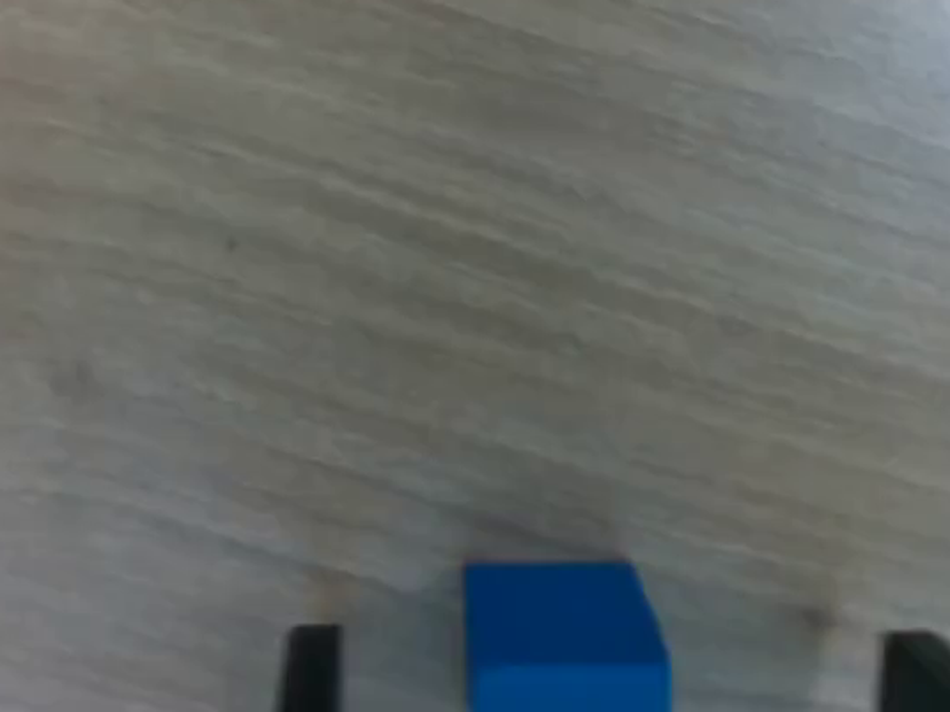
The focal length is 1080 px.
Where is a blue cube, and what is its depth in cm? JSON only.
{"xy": [562, 636], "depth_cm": 14.2}
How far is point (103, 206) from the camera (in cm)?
14.8
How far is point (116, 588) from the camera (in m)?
0.163
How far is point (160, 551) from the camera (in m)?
0.161
